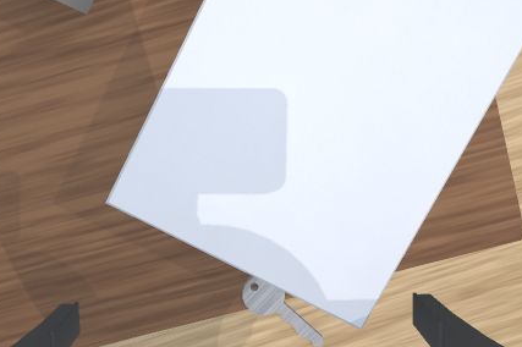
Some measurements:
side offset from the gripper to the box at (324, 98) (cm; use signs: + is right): 2
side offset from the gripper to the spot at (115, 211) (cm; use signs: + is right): -6
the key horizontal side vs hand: right
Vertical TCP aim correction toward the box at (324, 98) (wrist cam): up
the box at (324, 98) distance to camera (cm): 11
